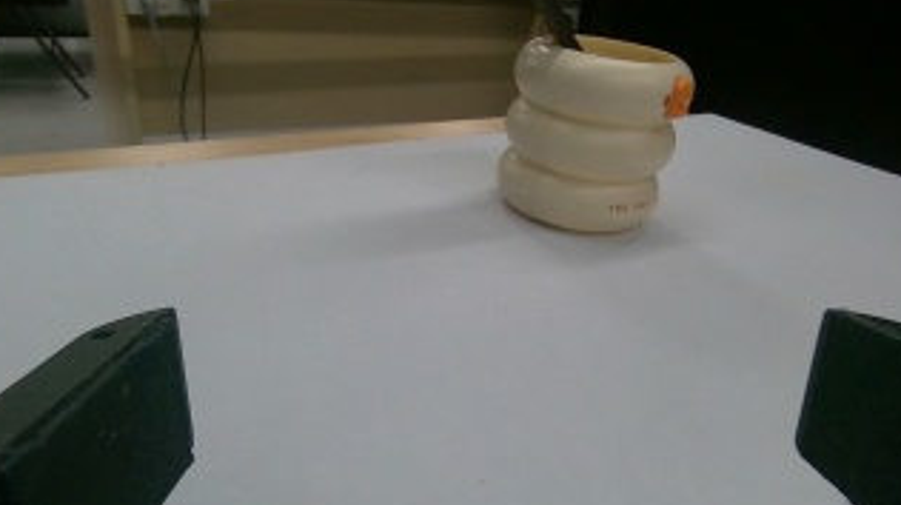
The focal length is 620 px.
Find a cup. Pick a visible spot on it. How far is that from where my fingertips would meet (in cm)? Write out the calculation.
Where the fingertips would meet: pixel (480, 361), depth ~ 11.4 cm
Cup: pixel (605, 95), depth ~ 33.1 cm
Ahead = object depth - fingertip depth = 33.1 - 11.4 = 21.7 cm
Right of the fingertips ~ 8.6 cm
Down from the fingertips ~ -12.8 cm
Distance = sqrt(ahead**2 + right**2 + down**2) = sqrt(21.7**2 + 8.6**2 + (-12.8)**2) = 26.6 cm
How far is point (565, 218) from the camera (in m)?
0.370
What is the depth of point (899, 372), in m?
0.077
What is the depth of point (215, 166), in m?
0.409
